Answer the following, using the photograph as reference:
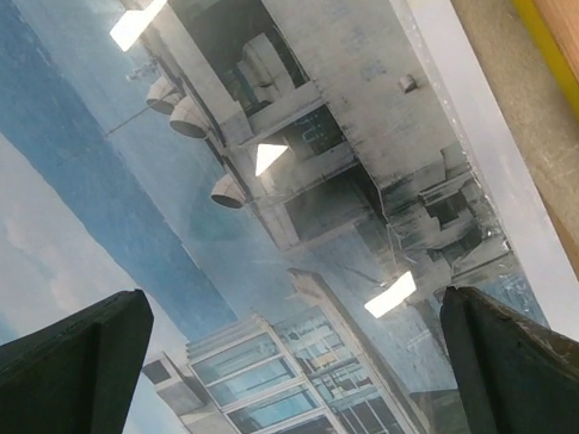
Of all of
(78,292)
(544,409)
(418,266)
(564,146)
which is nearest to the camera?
(544,409)

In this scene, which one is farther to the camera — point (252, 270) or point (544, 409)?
point (252, 270)

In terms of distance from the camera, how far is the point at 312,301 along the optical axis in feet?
0.581

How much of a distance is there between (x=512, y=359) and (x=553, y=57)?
0.278ft

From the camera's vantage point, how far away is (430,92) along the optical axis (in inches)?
5.68

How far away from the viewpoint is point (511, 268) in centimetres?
16.1

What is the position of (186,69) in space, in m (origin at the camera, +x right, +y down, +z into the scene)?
(-0.030, -0.043, 0.153)

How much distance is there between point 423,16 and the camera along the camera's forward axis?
0.137 metres

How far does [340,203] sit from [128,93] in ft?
0.239

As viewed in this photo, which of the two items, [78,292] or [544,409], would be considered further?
[78,292]

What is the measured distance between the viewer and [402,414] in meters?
0.190

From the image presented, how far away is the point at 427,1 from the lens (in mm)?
135

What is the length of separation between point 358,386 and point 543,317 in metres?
0.070

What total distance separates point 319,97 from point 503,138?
0.055 m

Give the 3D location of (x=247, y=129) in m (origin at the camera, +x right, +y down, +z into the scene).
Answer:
(-0.012, -0.027, 0.157)

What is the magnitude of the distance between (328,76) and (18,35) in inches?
3.66

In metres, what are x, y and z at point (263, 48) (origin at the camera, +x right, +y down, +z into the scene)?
(-0.007, -0.048, 0.147)

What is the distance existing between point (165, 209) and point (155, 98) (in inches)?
1.42

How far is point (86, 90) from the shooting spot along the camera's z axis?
16.0 centimetres

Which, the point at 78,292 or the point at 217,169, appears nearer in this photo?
the point at 217,169

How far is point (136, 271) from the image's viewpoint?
183 millimetres

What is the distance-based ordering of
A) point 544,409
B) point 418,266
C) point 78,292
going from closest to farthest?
point 544,409 → point 418,266 → point 78,292

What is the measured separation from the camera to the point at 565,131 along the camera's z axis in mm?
143
